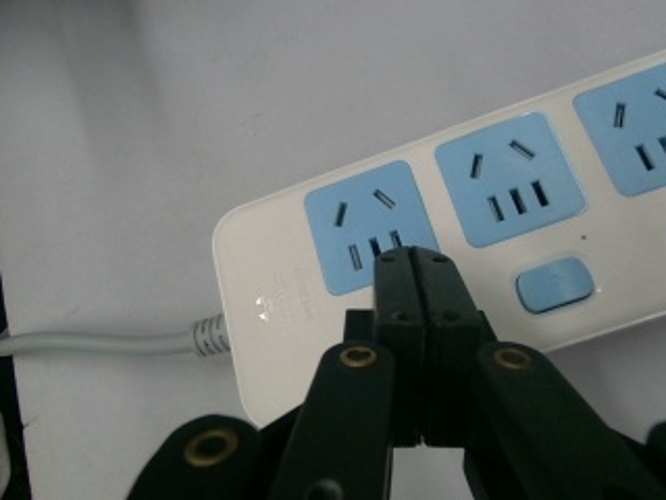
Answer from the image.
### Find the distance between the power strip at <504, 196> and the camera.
12.5 centimetres

